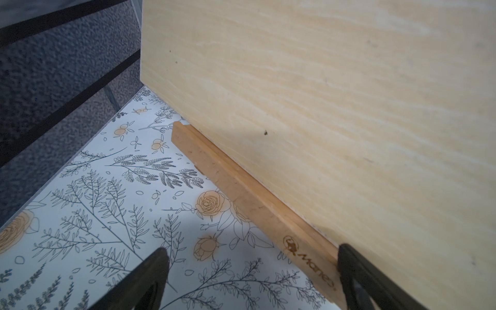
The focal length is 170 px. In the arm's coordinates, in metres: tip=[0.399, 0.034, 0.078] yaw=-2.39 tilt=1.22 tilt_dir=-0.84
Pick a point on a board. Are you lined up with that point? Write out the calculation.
Board: pixel (343, 96)
Where the gripper would land, going straight down: (245, 277)
Error right in the picture ≈ 0.043 m
Error up in the picture ≈ 0.053 m
Picture right, in the arm's axes = (cos(yaw), sin(yaw)) = (cos(-2.39), sin(-2.39)) = (-0.731, -0.683)
Picture up, in the arm's axes = (-sin(yaw), cos(yaw)) = (0.683, -0.731)
Move = error right * picture right + error up * picture up = 0.043 * (-0.731, -0.683) + 0.053 * (0.683, -0.731) = (0.005, -0.068) m
New position = tip + move = (0.399, 0.034) + (0.005, -0.068) = (0.404, -0.034) m
Length of the move = sqrt(0.005^2 + (-0.068)^2) = 0.068 m
Lined up (within 0.02 m)? 0.068 >= 0.02, so no
